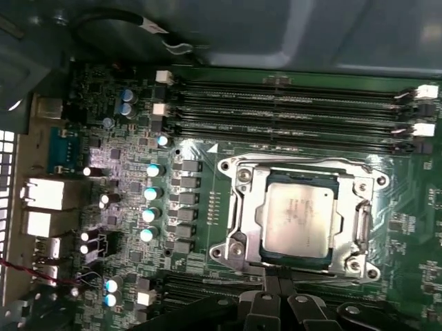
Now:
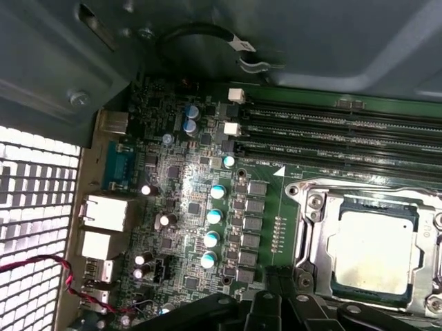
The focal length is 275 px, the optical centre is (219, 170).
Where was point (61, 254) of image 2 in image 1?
[3, 233]
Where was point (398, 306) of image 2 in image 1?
[321, 268]
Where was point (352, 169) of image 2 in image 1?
[280, 143]
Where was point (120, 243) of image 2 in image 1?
[66, 221]
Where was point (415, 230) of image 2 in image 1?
[335, 198]
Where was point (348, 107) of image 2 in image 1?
[275, 84]
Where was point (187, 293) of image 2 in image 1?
[133, 265]
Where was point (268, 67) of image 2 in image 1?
[190, 48]
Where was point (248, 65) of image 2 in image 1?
[171, 46]
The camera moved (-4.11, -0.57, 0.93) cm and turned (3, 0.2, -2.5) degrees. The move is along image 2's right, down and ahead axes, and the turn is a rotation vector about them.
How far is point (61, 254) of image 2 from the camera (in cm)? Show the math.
Same point in image 1: (3, 233)
Lens distortion: small
Corrected for the turn = (3, 233) rotated by (-3, -0.2, 2.5) degrees = (-4, 239)
Parallax in x = -4 − 61 = -65 px
Pixels from centre = -4 − 219 = -223 px
Depth = (focal length × move right − pixels from centre × move ahead) ÷ parallax = (275 × (-4.11) − (-223) × 0.93) ÷ (-65) = (-1130.25 − (-207.39)) ÷ (-65) = -922.86 ÷ (-65) = 14.2 cm
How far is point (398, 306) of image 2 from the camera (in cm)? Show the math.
Same point in image 1: (321, 268)
Lens distortion: small
Corrected for the turn = (321, 268) rotated by (-3, -0.2, 2.5) degrees = (317, 289)
Parallax in x = 317 − 398 = -81 px
Pixels from centre = 317 − 219 = 98 px
Depth = (focal length × move right − pixels from centre × move ahead) ÷ parallax = (275 × (-4.11) − 98 × 0.93) ÷ (-81) = (-1130.25 − 91.14) ÷ (-81) = -1221.39 ÷ (-81) = 15.1 cm
